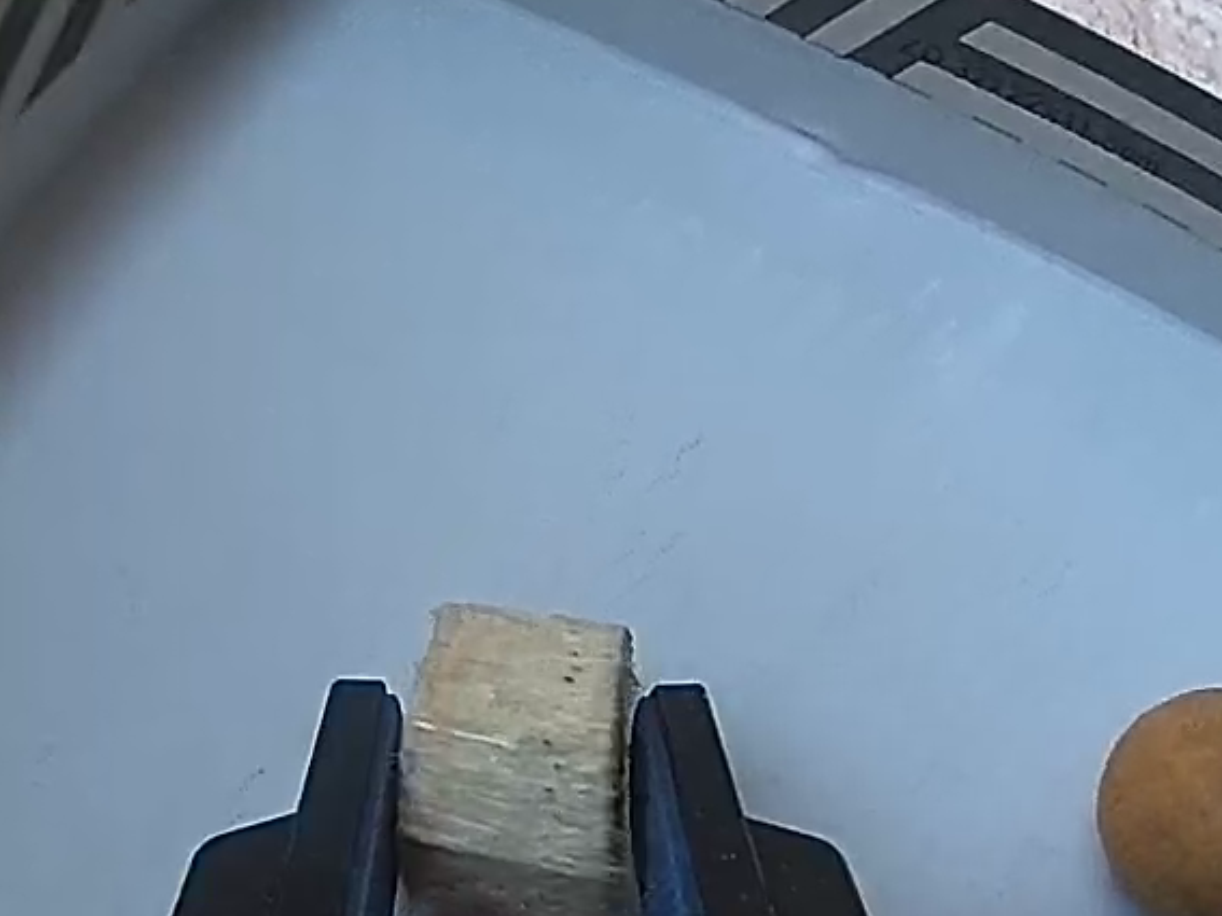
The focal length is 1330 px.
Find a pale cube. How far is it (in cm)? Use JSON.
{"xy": [520, 802], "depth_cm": 10.7}
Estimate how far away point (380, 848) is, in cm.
9.7
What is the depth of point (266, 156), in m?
0.169
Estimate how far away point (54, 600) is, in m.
0.141
